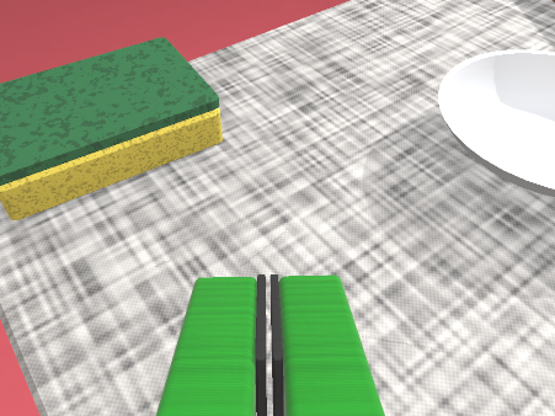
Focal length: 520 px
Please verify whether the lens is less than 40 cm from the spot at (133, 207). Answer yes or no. Yes
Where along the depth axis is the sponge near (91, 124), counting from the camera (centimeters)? 19.3 cm
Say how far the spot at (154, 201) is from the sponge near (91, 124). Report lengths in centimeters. 3.7 cm
